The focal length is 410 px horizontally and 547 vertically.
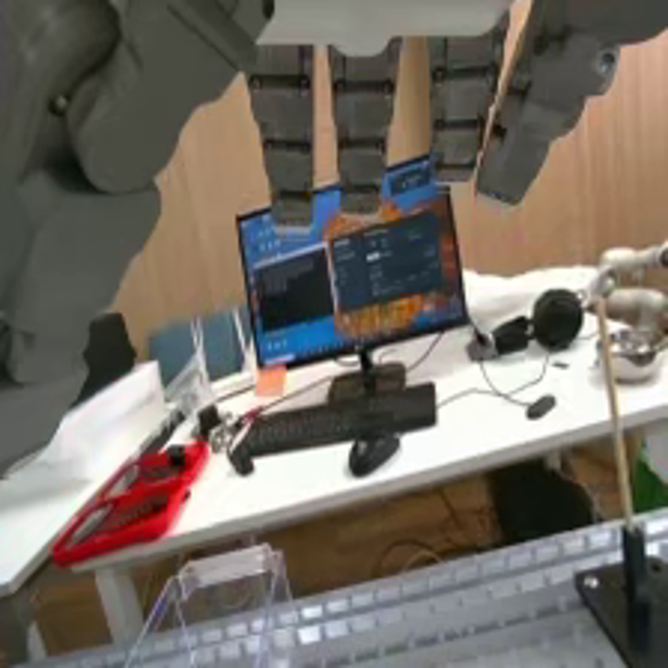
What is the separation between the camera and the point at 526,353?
973mm

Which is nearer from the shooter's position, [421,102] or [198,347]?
[198,347]

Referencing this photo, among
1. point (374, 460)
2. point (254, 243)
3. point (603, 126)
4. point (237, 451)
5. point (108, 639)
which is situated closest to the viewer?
point (374, 460)

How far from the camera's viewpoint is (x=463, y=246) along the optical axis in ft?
8.096

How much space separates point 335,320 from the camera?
1.041 meters

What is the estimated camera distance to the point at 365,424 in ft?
2.752

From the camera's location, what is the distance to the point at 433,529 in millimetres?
1799

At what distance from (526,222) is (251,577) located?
2507 millimetres

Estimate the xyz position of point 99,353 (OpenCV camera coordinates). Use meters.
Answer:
(-0.660, 0.044, 1.123)

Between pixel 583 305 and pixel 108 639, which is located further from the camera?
pixel 108 639

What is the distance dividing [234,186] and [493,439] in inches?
92.13

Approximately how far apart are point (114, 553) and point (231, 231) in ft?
7.118

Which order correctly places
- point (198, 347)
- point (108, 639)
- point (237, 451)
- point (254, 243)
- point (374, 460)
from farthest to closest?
point (108, 639)
point (198, 347)
point (254, 243)
point (237, 451)
point (374, 460)

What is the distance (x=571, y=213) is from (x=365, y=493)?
237.1 cm

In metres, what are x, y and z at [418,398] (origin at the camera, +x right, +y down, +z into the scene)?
(0.173, 0.107, 0.880)

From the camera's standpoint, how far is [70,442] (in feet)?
3.146

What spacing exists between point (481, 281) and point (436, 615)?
81.4 centimetres

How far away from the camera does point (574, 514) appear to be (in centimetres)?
91.3

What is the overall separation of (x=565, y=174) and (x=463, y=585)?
2.578 metres

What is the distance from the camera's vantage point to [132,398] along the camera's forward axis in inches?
46.59

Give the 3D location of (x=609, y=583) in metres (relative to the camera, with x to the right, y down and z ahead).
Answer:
(0.213, 0.148, 0.318)

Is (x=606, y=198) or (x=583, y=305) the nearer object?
(x=583, y=305)

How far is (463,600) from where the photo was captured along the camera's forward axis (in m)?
0.352
